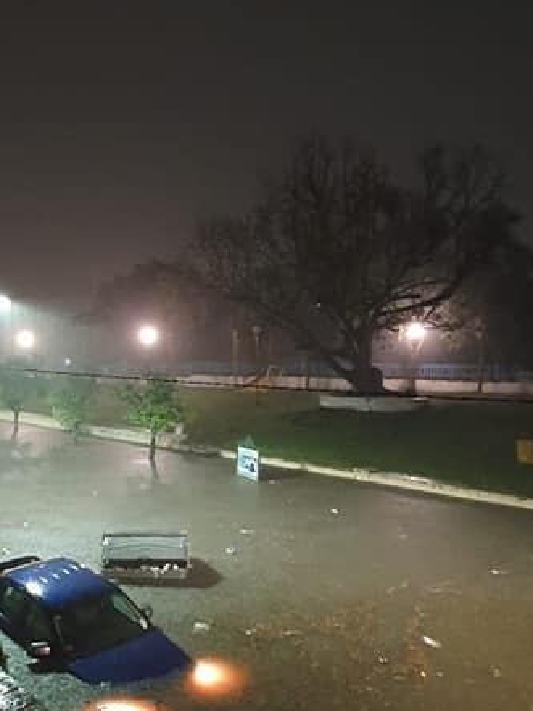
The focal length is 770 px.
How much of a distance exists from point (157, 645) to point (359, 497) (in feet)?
43.7

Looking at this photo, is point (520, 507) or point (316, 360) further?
point (316, 360)

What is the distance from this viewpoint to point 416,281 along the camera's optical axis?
35912 millimetres

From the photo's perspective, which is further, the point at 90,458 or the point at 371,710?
the point at 90,458

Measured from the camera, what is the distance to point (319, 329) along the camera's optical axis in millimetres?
42143

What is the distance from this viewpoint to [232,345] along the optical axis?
55.6 metres

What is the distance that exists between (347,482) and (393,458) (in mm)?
3280

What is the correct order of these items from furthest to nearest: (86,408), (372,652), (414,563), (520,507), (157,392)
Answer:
(86,408) > (157,392) > (520,507) > (414,563) > (372,652)

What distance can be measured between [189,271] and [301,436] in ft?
35.3

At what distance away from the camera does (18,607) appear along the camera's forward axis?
10.9m

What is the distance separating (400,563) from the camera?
16.6 m

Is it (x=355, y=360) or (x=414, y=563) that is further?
(x=355, y=360)

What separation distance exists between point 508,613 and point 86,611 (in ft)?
24.5

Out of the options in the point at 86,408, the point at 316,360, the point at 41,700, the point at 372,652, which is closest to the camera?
the point at 41,700

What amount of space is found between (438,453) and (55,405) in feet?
53.3

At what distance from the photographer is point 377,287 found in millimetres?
35671

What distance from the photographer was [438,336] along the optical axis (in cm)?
4837

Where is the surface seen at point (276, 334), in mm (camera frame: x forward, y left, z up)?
(52698, -476, 1354)

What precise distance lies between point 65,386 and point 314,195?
47.1 feet

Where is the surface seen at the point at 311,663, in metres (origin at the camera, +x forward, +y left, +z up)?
(11.34, -0.63, -4.53)

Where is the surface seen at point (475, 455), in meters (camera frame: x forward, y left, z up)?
(27.55, -7.06, -3.48)

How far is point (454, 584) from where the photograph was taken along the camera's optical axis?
605 inches

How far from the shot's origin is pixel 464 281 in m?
37.9
